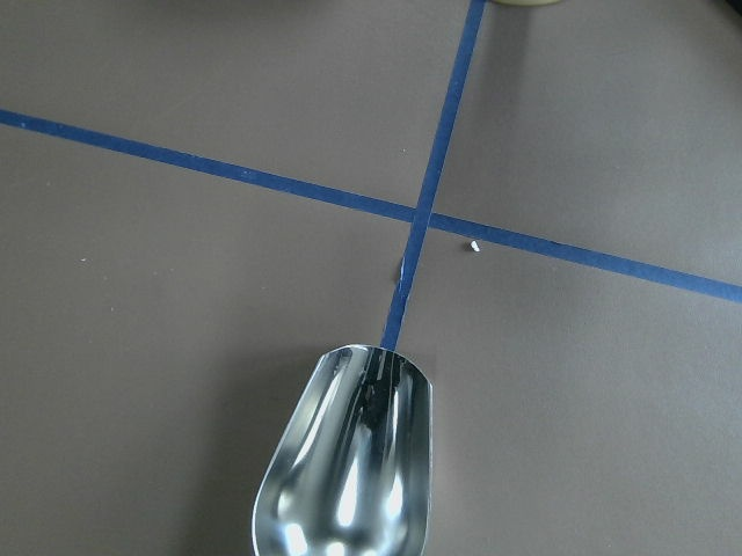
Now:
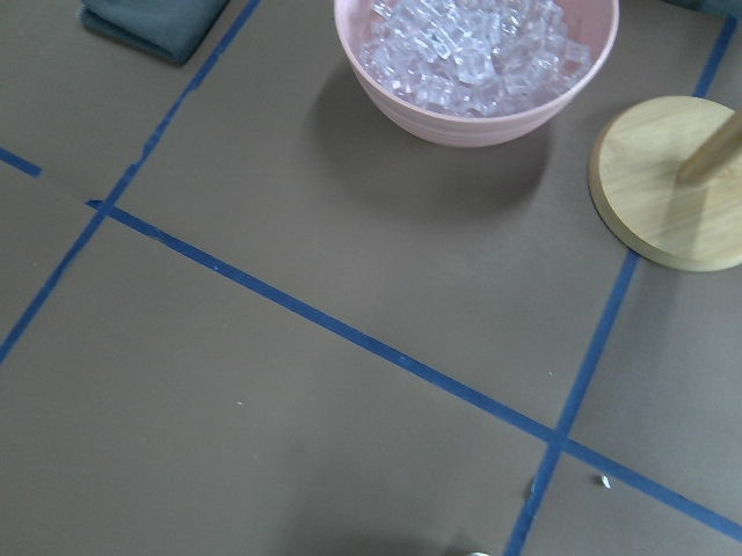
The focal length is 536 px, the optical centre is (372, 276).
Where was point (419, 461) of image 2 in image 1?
[282, 272]
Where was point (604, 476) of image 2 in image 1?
[473, 241]
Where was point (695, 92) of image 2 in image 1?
out of view
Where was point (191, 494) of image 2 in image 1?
[57, 359]
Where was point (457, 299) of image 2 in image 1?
[292, 95]
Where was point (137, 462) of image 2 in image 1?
out of view
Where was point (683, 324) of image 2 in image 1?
[539, 65]
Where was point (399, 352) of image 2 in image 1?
[240, 167]
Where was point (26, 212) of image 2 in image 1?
out of view
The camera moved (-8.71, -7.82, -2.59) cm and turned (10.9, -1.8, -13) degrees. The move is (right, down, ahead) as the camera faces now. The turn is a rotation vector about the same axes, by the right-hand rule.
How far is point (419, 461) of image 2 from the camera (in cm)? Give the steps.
Match in image 1: (282, 272)
Lens distortion: small
Without the rotation = (282, 272) rotated by (-10.9, 1.8, 13) degrees = (290, 355)
Parallax in x = 290 − 419 = -129 px
Pixels from centre = 290 − 372 = -82 px
Depth = (focal length × move right − pixels from centre × move ahead) ÷ parallax = (536 × (-8.71) − (-82) × (-2.59)) ÷ (-129) = (-4668.56 − 212.38) ÷ (-129) = -4880.94 ÷ (-129) = 37.8 cm
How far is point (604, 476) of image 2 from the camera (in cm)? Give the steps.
Match in image 1: (473, 241)
Lens distortion: small
Without the rotation = (473, 241) rotated by (-10.9, 1.8, 13) degrees = (485, 369)
Parallax in x = 485 − 604 = -119 px
Pixels from centre = 485 − 372 = 113 px
Depth = (focal length × move right − pixels from centre × move ahead) ÷ parallax = (536 × (-8.71) − 113 × (-2.59)) ÷ (-119) = (-4668.56 − (-292.67)) ÷ (-119) = -4375.89 ÷ (-119) = 36.8 cm
